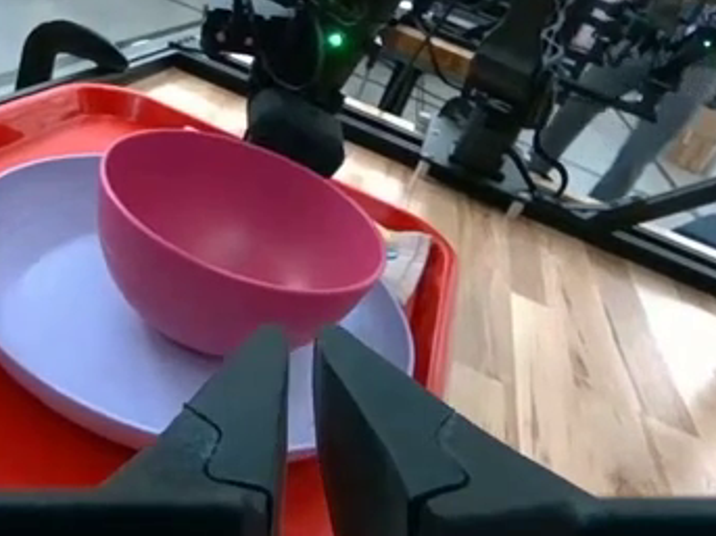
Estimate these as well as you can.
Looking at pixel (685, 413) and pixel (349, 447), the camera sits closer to pixel (349, 447).
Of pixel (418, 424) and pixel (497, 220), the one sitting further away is pixel (497, 220).
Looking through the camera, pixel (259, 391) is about 81 mm away.
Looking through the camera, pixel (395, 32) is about 1675 mm away.
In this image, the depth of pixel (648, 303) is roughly 688 mm.
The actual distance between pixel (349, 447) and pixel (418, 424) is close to 16 mm.
